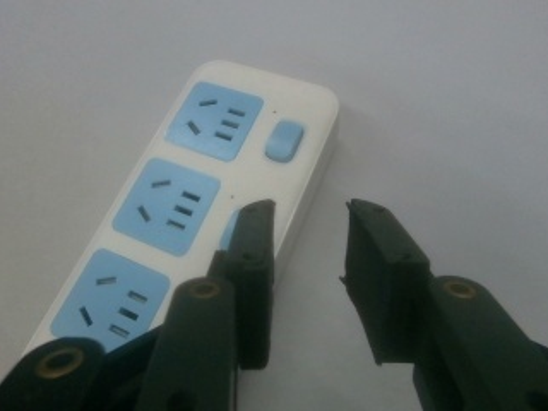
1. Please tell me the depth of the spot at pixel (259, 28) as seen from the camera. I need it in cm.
around 21.6 centimetres
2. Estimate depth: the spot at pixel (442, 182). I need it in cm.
around 17.0 centimetres
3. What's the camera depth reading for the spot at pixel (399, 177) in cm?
around 17.3 centimetres
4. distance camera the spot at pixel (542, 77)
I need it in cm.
around 18.6 centimetres
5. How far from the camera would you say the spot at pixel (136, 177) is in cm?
around 15.4 centimetres
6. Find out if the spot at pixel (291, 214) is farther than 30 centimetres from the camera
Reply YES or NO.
NO
